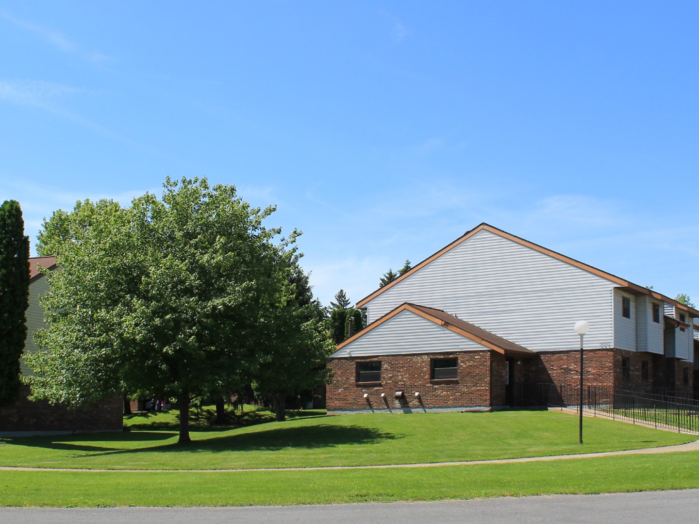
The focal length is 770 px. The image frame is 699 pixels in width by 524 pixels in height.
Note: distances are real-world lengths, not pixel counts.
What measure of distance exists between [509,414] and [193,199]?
15269 mm

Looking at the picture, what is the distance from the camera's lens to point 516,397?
37.1 m

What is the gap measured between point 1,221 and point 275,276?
12421mm

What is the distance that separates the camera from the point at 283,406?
43.6m

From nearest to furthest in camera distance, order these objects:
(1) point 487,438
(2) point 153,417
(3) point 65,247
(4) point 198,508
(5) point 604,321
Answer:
(4) point 198,508 < (1) point 487,438 < (3) point 65,247 < (5) point 604,321 < (2) point 153,417

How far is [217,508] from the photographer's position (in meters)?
12.0

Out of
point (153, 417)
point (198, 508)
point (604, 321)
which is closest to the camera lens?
point (198, 508)

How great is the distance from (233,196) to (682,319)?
30.2m

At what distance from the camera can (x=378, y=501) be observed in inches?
489

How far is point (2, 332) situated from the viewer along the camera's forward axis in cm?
3122

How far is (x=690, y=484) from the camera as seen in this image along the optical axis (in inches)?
541

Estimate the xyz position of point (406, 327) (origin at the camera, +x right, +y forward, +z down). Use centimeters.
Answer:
(263, 3582, 306)

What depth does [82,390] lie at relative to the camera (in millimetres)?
26300

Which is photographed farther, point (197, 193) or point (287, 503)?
point (197, 193)

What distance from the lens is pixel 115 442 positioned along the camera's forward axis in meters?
32.2

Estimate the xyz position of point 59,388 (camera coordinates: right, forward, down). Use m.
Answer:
(-10.03, 26.61, 4.37)

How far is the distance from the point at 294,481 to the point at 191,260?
42.9 feet

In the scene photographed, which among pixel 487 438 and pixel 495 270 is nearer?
pixel 487 438

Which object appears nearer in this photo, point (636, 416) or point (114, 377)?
point (114, 377)

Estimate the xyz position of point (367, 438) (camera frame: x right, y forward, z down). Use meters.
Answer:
(0.61, 25.64, 5.89)

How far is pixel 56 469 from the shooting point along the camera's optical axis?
2034 cm

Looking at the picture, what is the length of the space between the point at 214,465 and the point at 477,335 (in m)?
17.2

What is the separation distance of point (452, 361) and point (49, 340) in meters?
17.0
